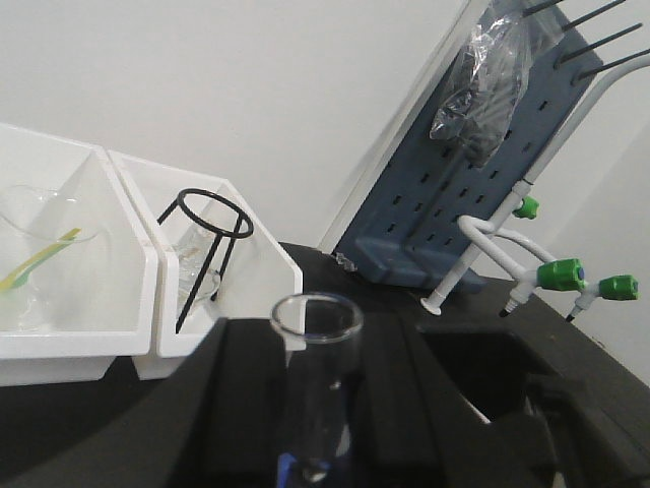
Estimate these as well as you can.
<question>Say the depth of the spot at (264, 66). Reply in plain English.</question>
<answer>Roughly 637 millimeters.</answer>
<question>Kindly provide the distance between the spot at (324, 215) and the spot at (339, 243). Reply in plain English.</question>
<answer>Around 68 millimeters, point to point.</answer>
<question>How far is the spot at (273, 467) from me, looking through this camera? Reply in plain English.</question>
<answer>71 millimeters from the camera.</answer>
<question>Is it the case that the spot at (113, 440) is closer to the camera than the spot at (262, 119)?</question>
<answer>Yes.</answer>
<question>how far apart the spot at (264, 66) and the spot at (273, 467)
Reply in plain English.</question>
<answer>Just about 617 millimeters.</answer>
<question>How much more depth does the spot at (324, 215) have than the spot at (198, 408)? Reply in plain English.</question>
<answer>Close to 786 millimeters.</answer>
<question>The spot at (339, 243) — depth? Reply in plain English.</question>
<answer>It's roughly 901 millimeters from the lens.</answer>
